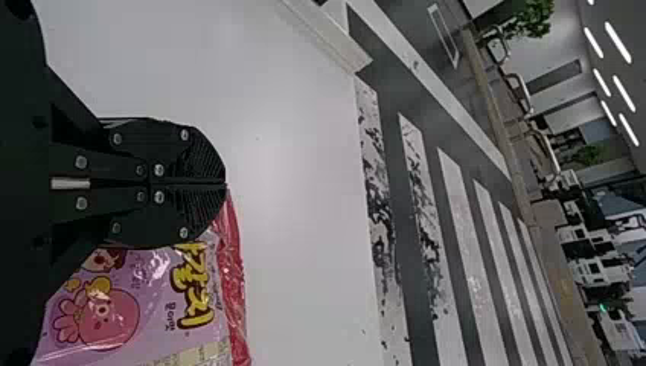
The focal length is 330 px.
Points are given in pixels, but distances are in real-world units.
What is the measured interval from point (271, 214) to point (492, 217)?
421.5cm

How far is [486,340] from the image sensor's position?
8.425 feet

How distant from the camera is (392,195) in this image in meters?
2.201

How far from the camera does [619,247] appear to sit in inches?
313.24

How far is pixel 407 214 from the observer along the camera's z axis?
7.487 ft

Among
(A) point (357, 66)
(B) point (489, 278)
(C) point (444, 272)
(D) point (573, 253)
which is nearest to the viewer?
(A) point (357, 66)

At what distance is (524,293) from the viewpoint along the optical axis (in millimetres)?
3909

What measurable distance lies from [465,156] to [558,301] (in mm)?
3180

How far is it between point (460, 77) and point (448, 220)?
3.681 m

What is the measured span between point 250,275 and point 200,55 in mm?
221

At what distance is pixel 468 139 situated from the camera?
440.9 cm

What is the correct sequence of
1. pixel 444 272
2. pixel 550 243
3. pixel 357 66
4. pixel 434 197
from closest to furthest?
pixel 357 66, pixel 444 272, pixel 434 197, pixel 550 243

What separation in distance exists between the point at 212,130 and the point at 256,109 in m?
0.072

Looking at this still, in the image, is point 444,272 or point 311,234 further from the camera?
point 444,272

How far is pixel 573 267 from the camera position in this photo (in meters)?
7.078

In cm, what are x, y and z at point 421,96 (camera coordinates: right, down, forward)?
(97.8, -89.1, 347.5)

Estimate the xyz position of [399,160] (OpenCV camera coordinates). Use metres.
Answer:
(0.537, -0.155, 2.481)

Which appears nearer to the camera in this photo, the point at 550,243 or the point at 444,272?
the point at 444,272

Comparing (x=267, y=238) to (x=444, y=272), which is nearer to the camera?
(x=267, y=238)

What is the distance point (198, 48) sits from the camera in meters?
0.333

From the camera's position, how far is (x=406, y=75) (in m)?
3.328

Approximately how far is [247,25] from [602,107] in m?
12.986

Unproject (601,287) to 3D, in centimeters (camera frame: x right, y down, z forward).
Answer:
(604.5, 234.8, 726.9)
